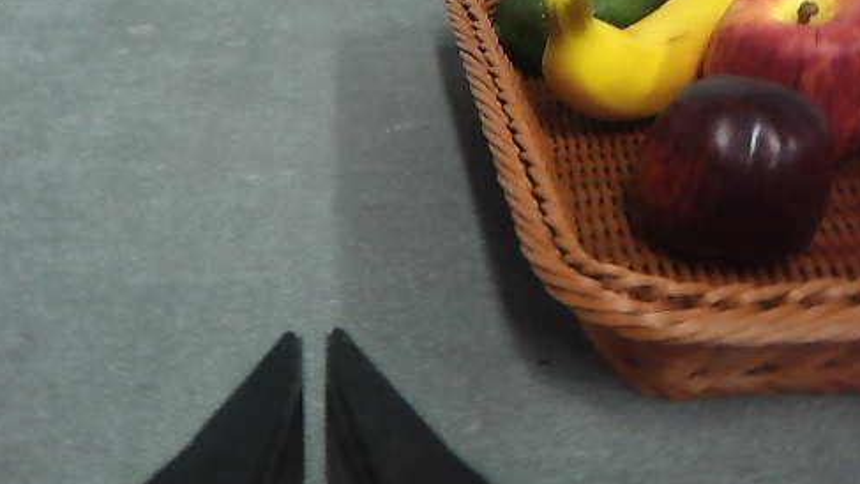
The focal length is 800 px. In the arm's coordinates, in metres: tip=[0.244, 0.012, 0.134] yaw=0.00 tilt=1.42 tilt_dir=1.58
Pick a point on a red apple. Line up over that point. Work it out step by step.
Red apple: at (797, 36)
Where the gripper would land: below the picture
Offset right in the picture ≈ 0.176 m
Offset up in the picture ≈ 0.192 m
Picture right, in the arm's axes = (cos(yaw), sin(yaw)) = (cos(0.00), sin(0.00)) = (1.000, 0.000)
Picture up, in the arm's axes = (-sin(yaw), cos(yaw)) = (0.000, 1.000)
Move = offset right × picture right + offset up × picture up = 0.176 × (1.000, 0.000) + 0.192 × (0.000, 1.000) = (0.176, 0.192) m
New position = tip + move = (0.244, 0.012) + (0.176, 0.192) = (0.420, 0.204) m
Length of the move = √(0.176² + 0.192²) = 0.260 m
Lined up before moving (within 0.02 m)? 0.260 ≥ 0.02, so no
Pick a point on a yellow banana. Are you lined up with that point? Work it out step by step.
Yellow banana: at (684, 22)
Where the gripper would land: below the picture
Offset right in the picture ≈ 0.159 m
Offset up in the picture ≈ 0.249 m
Picture right, in the arm's axes = (cos(yaw), sin(yaw)) = (cos(0.00), sin(0.00)) = (1.000, 0.000)
Picture up, in the arm's axes = (-sin(yaw), cos(yaw)) = (0.000, 1.000)
Move = offset right × picture right + offset up × picture up = 0.159 × (1.000, 0.000) + 0.249 × (0.000, 1.000) = (0.159, 0.249) m
New position = tip + move = (0.244, 0.012) + (0.159, 0.249) = (0.403, 0.261) m
Length of the move = √(0.159² + 0.249²) = 0.295 m
Lined up (within 0.02 m)? 0.295 ≥ 0.02, so no
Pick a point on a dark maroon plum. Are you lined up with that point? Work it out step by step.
Dark maroon plum: at (733, 172)
Where the gripper would land: below the picture
Offset right in the picture ≈ 0.131 m
Offset up in the picture ≈ 0.135 m
Picture right, in the arm's axes = (cos(yaw), sin(yaw)) = (cos(0.00), sin(0.00)) = (1.000, 0.000)
Picture up, in the arm's axes = (-sin(yaw), cos(yaw)) = (0.000, 1.000)
Move = offset right × picture right + offset up × picture up = 0.131 × (1.000, 0.000) + 0.135 × (0.000, 1.000) = (0.131, 0.135) m
New position = tip + move = (0.244, 0.012) + (0.131, 0.135) = (0.375, 0.147) m
Length of the move = √(0.131² + 0.135²) = 0.188 m
Lined up (within 0.02 m)? 0.188 ≥ 0.02, so no
